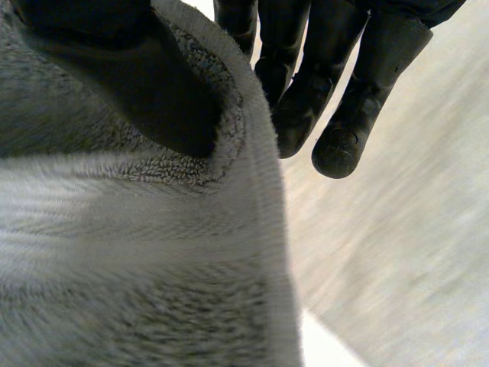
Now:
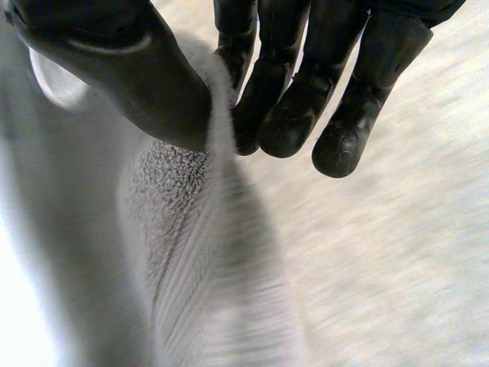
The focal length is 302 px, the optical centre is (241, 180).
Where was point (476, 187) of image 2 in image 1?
out of view
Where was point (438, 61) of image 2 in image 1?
out of view
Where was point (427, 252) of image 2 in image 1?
out of view
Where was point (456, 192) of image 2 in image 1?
out of view
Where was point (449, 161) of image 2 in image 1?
out of view
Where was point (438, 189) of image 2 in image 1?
out of view
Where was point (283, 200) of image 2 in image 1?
[484, 236]
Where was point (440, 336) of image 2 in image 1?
out of view
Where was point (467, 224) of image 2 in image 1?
out of view
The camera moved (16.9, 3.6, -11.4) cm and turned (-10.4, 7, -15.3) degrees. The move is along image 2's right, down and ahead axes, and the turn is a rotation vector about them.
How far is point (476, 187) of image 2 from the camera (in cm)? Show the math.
Match in image 1: out of view, so can't triangulate
Depth ≈ 44.3 cm
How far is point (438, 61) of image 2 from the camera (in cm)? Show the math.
Match in image 1: out of view, so can't triangulate
Depth ≈ 49.7 cm
